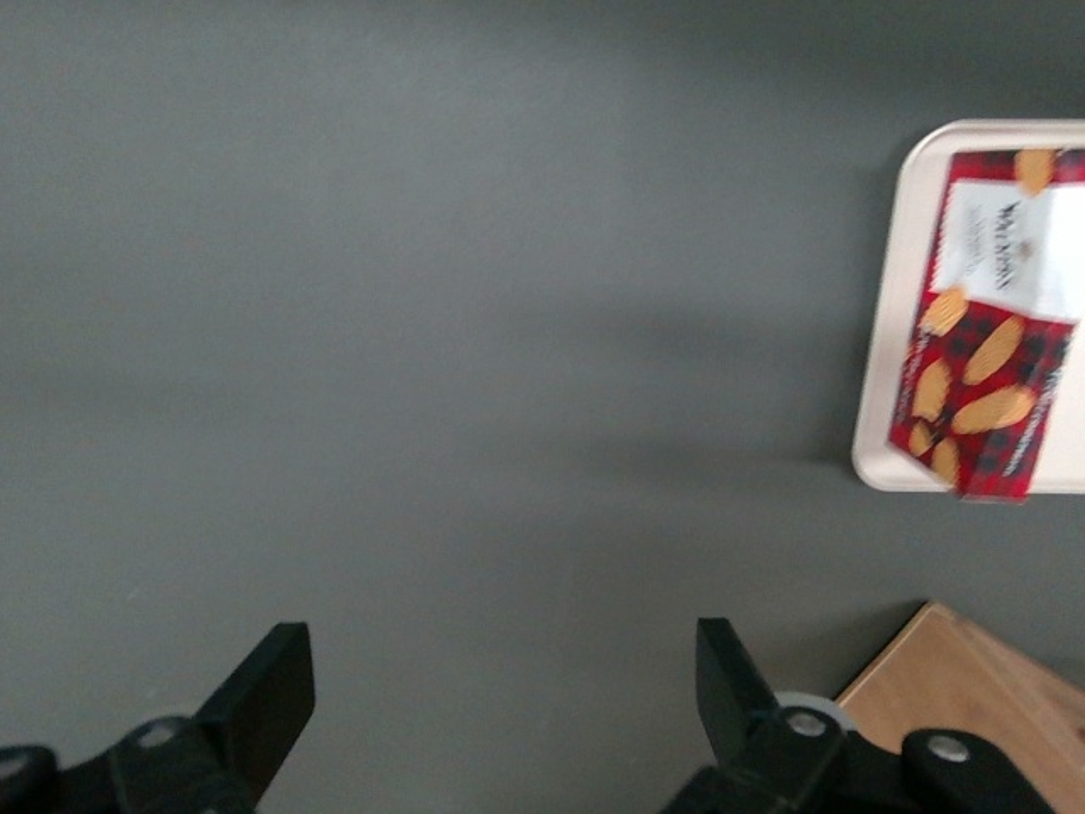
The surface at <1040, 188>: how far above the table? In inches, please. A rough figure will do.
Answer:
4 inches
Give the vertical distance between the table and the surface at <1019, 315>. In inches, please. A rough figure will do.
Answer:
3 inches
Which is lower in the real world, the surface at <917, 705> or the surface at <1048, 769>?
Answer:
the surface at <917, 705>
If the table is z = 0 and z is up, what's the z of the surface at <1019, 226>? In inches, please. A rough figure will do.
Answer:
3 inches
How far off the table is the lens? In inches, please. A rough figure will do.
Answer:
19 inches
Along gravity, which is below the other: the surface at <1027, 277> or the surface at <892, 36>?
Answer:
the surface at <892, 36>
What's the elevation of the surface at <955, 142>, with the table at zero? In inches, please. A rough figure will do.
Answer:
0 inches
